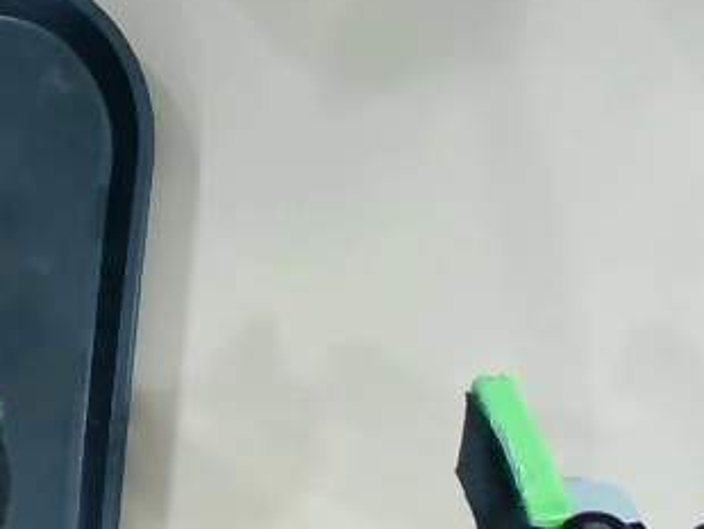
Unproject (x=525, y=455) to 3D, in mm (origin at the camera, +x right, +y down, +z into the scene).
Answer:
(28, 30, 127)

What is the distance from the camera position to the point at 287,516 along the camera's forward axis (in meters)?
0.237

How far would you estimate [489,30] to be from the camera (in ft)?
0.828

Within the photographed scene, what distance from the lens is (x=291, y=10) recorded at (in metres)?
0.247

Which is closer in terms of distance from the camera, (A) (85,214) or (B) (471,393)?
(B) (471,393)

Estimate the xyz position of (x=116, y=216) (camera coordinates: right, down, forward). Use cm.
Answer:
(-6.8, -1.3, 23.3)

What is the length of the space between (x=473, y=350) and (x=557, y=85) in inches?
3.43

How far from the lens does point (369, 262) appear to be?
0.244 meters

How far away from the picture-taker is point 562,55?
25.4 centimetres

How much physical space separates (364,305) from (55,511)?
111 millimetres

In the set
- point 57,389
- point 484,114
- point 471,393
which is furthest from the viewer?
point 484,114

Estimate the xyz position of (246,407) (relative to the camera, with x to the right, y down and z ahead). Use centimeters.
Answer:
(-3.0, 4.2, 23.8)

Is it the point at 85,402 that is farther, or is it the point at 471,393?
the point at 85,402

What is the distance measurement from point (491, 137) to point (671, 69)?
0.070 m

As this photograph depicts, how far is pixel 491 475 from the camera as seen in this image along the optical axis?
13.5 centimetres

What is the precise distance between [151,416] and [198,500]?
0.029 meters

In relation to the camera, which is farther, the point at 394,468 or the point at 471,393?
the point at 394,468

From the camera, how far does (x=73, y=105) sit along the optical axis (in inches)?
9.30

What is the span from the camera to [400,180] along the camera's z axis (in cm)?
24.7

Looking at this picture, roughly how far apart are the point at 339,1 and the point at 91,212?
101 millimetres

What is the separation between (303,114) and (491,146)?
5.9cm

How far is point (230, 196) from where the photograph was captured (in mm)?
242

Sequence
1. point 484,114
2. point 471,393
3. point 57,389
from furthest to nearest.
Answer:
point 484,114, point 57,389, point 471,393
